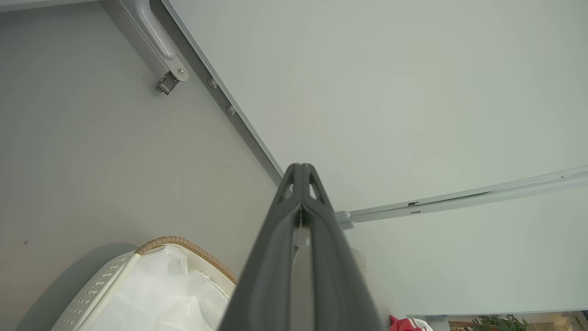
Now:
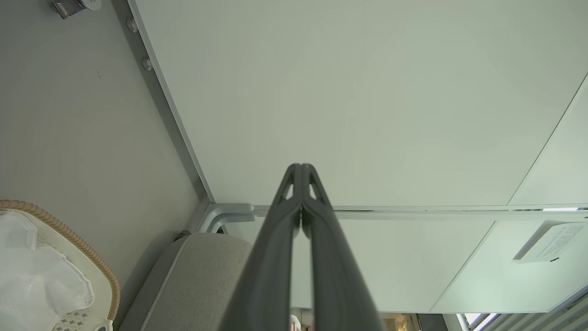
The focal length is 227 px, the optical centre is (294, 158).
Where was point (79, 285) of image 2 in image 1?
[222, 301]
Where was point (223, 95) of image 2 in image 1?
[296, 114]
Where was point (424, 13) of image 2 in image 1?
out of view
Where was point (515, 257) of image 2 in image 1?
out of view
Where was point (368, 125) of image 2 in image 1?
[456, 96]
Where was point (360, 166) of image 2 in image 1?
[459, 144]
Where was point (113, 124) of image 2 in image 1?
[218, 165]
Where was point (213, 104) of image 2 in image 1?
[289, 125]
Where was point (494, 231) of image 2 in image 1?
out of view
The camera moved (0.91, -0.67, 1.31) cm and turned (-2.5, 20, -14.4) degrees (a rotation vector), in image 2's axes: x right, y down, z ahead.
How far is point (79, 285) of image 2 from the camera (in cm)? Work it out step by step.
In image 1: (222, 301)
Lens distortion: too large to triangulate
Estimated depth ≈ 35.0 cm
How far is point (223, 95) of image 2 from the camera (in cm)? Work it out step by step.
In image 1: (296, 114)
Lens distortion: small
Corrected for the turn = (296, 114) rotated by (2.5, -20, 14.4) degrees = (227, 93)
Disparity in x = 227 − 223 = 4 px, too small to triangulate
Estimated depth ≈ 60.5 cm
